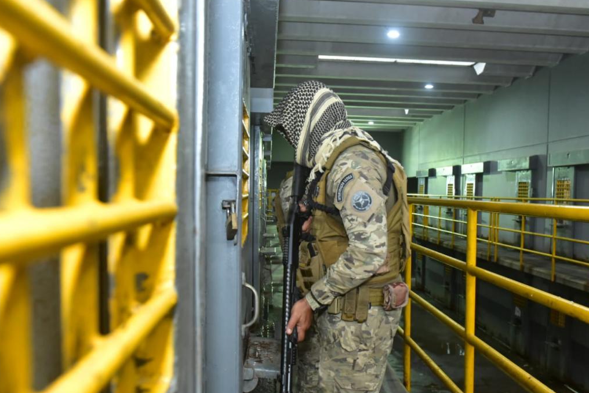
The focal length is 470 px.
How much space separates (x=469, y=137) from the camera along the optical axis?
39.9 feet

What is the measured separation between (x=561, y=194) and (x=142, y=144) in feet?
28.6

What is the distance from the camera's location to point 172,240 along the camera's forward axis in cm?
94

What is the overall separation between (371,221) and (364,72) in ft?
25.6

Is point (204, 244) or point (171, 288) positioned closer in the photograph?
point (171, 288)

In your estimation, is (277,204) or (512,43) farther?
(512,43)

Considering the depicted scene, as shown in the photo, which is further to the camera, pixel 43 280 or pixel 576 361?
pixel 576 361

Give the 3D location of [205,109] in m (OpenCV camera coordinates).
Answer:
(-0.24, -0.24, 1.31)

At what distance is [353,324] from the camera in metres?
2.18

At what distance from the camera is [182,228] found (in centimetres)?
102

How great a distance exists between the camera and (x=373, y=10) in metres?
6.33

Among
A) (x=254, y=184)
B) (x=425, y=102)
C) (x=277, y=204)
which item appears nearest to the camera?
(x=277, y=204)

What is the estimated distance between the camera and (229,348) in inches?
57.9

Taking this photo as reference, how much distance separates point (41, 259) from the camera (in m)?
0.67

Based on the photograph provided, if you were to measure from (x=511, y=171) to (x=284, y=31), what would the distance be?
5.89 metres

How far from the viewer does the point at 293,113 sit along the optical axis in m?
2.56

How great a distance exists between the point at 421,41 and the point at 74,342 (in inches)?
295

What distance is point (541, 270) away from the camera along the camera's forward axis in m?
7.18

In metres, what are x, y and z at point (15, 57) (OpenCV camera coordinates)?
(-0.26, -0.13, 0.47)

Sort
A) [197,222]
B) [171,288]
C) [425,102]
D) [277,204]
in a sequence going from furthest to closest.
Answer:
[425,102], [277,204], [197,222], [171,288]

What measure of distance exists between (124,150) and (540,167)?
30.9 feet

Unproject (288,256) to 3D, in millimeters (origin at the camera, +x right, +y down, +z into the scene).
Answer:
(-28, 330, 2590)

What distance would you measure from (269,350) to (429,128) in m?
13.6
